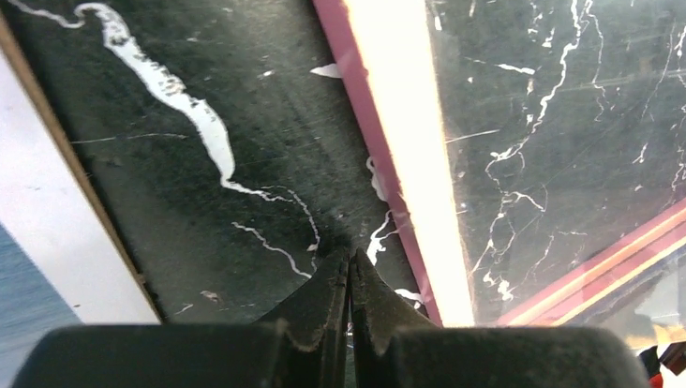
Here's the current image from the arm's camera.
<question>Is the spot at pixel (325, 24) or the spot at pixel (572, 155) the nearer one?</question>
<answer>The spot at pixel (325, 24).</answer>
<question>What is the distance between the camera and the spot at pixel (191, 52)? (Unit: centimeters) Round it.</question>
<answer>9 centimeters.</answer>
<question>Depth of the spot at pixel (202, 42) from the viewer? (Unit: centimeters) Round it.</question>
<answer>9 centimeters.</answer>
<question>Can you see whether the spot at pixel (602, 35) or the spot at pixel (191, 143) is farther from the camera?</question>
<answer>The spot at pixel (602, 35).</answer>
